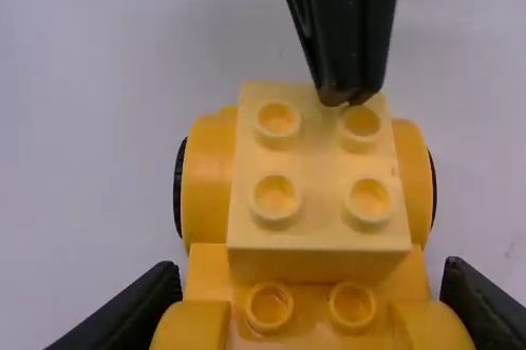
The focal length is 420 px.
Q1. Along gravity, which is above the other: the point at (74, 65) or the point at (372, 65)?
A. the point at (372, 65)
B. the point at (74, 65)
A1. A. the point at (372, 65)

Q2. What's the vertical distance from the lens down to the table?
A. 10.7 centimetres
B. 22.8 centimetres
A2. A. 10.7 centimetres

